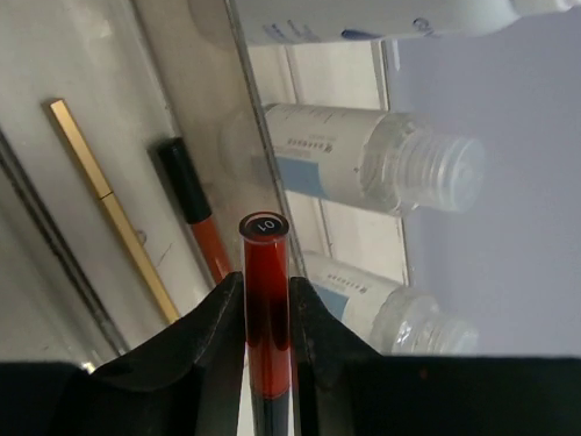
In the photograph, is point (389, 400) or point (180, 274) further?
point (180, 274)

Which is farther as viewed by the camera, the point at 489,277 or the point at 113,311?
the point at 489,277

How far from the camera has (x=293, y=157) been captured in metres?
0.19

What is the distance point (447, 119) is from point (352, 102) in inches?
3.33

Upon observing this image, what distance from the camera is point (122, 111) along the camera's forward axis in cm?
18.5

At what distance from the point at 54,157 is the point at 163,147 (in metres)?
0.04

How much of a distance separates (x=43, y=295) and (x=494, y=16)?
18.5 cm

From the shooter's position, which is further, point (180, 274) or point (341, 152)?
point (180, 274)

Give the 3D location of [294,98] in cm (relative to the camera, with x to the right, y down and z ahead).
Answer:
(0.2, -6.7, 25.7)

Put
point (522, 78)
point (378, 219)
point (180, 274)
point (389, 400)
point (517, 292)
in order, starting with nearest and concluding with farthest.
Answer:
1. point (389, 400)
2. point (180, 274)
3. point (522, 78)
4. point (378, 219)
5. point (517, 292)

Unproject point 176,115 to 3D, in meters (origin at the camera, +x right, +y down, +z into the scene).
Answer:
(-0.050, -0.044, 0.197)

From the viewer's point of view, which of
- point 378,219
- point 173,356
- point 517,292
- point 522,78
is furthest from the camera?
point 517,292

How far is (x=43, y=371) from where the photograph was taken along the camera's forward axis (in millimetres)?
33

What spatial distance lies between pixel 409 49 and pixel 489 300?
0.23 metres

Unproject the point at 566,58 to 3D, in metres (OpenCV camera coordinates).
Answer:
(0.159, -0.091, 0.262)

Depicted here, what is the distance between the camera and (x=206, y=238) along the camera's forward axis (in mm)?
215

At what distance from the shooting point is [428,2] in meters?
0.13

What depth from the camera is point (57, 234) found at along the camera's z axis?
0.18m

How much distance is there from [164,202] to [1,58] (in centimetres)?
8.2

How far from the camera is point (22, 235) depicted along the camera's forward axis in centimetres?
16.6

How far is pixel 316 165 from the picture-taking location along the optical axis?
7.31 inches

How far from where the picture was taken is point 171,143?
0.636ft

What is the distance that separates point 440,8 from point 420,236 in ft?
0.98
